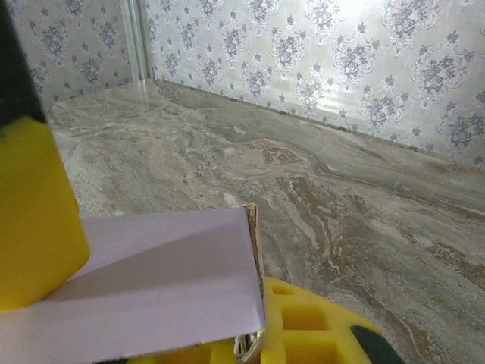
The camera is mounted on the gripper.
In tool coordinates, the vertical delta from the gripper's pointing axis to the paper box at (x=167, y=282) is twenty-seven millimetres up.
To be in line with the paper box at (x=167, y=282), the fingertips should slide seventeen millimetres left.
